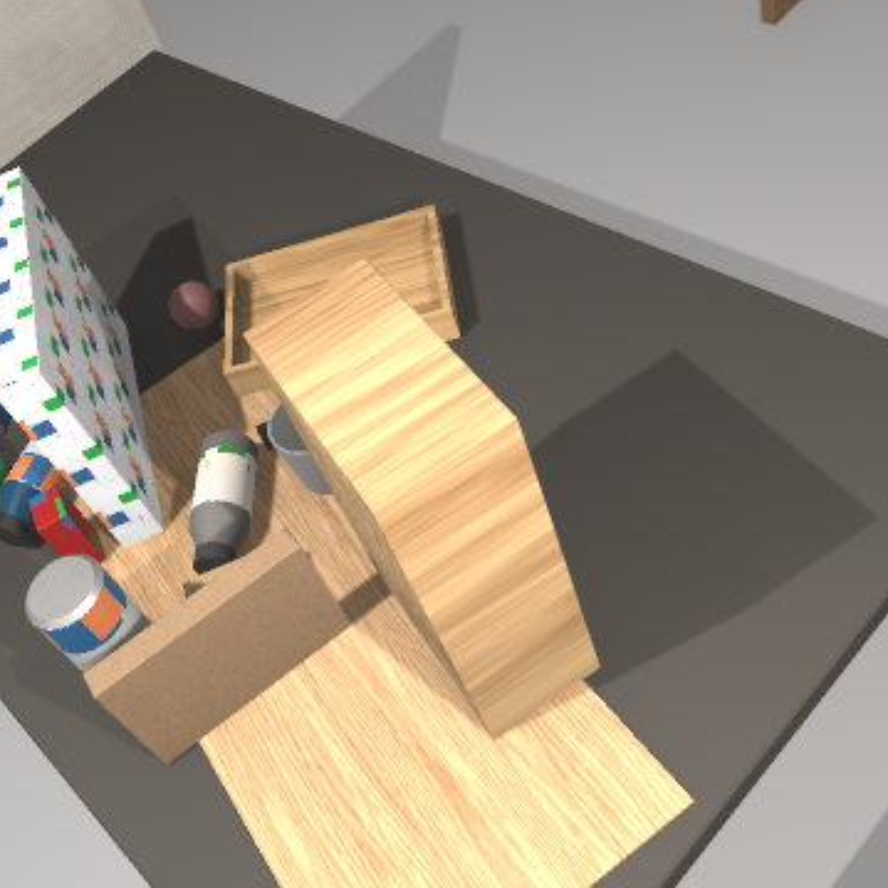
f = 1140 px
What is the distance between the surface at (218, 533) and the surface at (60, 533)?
0.124 meters
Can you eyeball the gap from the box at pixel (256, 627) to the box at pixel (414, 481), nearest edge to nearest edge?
0.035 meters
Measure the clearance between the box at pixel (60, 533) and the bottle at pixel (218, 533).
0.082 meters
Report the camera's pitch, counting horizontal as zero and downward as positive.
49 deg
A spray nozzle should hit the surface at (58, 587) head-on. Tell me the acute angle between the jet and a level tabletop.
90 deg
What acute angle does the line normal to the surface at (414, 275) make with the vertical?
0 deg
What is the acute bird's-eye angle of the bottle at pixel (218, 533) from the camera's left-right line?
89 deg
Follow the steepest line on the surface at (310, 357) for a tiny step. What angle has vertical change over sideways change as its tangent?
0 deg
